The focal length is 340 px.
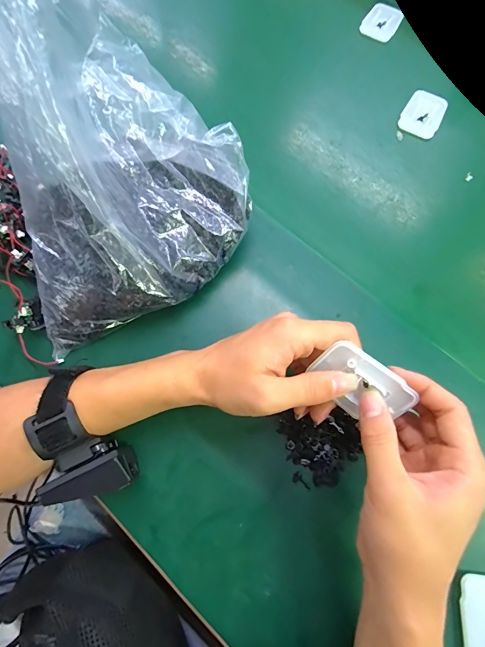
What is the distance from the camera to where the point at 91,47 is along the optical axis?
0.272 meters

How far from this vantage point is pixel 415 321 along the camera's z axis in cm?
32.6

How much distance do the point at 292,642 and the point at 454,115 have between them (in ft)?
1.829

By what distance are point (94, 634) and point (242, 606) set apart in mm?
142

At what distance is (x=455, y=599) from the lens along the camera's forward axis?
0.836 ft

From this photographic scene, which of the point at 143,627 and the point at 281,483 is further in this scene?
the point at 143,627

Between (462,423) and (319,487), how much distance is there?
12.7 cm

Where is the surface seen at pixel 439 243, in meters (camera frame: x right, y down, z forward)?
(0.207, -0.085, 0.357)

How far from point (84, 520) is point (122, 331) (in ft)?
0.851

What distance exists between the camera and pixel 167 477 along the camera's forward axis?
11.16 inches

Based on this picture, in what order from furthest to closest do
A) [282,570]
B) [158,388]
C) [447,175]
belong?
[447,175] > [282,570] > [158,388]

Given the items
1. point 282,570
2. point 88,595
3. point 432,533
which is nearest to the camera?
point 432,533

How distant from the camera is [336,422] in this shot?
0.940 feet

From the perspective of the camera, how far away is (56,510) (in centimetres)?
40.7

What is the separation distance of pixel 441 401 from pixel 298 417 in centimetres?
9.6

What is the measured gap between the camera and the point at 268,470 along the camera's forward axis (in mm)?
285

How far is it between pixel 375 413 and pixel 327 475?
0.311 ft

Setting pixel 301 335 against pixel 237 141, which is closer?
pixel 301 335

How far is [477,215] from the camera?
373 millimetres

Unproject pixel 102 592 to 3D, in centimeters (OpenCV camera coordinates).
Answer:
(-13.2, 25.5, 32.0)

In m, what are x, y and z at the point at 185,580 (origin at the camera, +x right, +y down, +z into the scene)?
(-0.045, 0.201, 0.265)

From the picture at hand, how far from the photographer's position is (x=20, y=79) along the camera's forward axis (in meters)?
0.199
